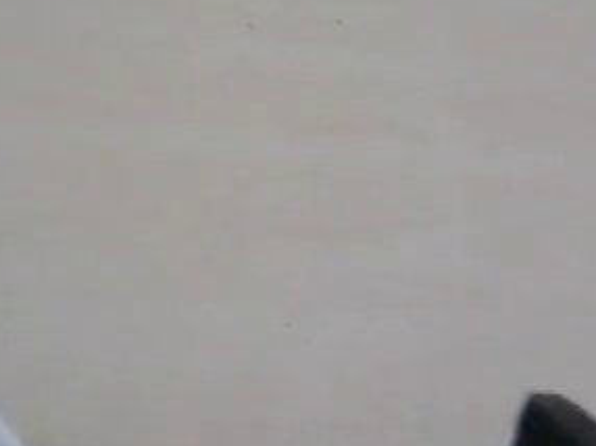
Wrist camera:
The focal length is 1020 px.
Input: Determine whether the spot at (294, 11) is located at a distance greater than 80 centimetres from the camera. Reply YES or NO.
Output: NO
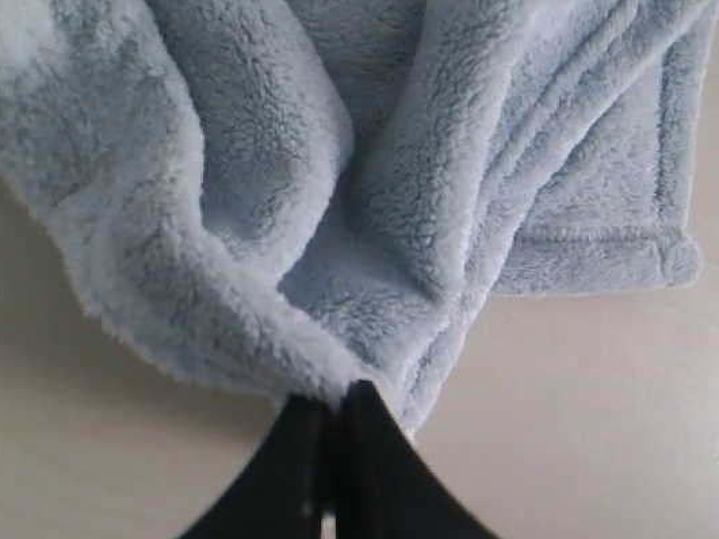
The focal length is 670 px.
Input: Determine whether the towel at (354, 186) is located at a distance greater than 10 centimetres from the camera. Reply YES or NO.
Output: YES
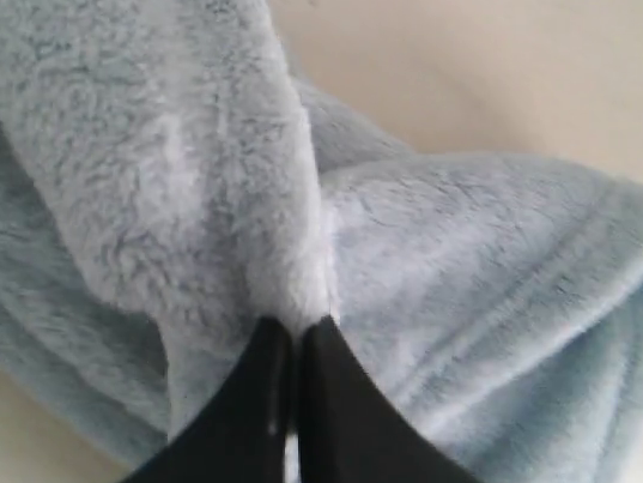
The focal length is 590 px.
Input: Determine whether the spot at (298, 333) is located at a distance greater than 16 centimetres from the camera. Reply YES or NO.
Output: NO
